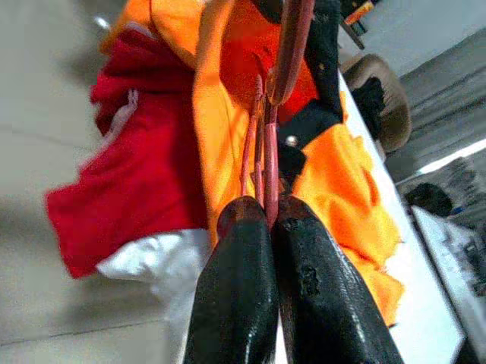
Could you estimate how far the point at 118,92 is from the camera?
30.5 centimetres

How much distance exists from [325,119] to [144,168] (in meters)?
0.162

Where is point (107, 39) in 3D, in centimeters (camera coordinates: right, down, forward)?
(-15.4, -15.8, 34.6)

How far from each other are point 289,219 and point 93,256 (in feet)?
0.924

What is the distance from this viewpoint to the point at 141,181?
0.266 m

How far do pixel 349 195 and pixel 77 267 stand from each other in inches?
11.17

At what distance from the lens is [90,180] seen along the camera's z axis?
286 mm

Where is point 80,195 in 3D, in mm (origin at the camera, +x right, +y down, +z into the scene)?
(-155, 16, 291)

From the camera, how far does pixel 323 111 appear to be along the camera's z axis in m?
0.254

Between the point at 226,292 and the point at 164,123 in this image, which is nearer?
the point at 226,292

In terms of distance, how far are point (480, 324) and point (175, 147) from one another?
106.6 centimetres

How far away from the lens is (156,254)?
0.865 feet

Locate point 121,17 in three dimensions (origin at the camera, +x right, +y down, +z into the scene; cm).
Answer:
(-13.5, -17.9, 33.9)

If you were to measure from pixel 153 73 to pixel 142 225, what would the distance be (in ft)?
0.484

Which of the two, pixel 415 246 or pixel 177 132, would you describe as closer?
pixel 177 132

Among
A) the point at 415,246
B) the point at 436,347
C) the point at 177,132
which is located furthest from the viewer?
the point at 415,246

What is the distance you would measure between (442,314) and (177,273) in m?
0.677

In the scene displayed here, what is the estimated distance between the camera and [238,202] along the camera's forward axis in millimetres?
87

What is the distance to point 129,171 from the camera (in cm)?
27.0

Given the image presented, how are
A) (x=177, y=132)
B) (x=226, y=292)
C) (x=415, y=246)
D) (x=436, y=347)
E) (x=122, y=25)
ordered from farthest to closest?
1. (x=415, y=246)
2. (x=436, y=347)
3. (x=122, y=25)
4. (x=177, y=132)
5. (x=226, y=292)

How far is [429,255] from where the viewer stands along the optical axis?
33.52 inches

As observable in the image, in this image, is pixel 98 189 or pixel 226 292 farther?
pixel 98 189

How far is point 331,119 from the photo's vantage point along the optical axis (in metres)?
0.263
